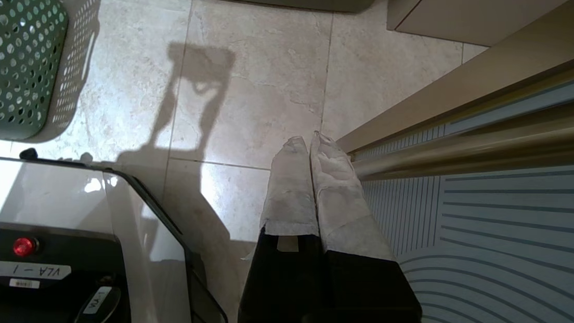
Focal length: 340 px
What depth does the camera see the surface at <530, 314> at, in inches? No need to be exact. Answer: 9in.
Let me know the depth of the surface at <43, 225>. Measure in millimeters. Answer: 471mm.
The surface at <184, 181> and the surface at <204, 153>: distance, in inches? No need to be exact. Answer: 3in.
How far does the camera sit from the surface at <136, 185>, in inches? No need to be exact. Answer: 20in.
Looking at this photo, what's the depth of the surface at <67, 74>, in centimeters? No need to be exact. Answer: 73cm.
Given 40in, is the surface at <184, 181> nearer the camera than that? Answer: Yes.
